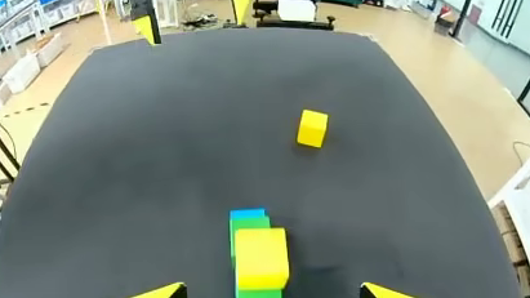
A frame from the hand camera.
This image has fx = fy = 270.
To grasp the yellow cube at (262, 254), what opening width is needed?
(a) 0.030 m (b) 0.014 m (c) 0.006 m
a
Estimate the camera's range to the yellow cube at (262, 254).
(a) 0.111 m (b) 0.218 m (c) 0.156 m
c
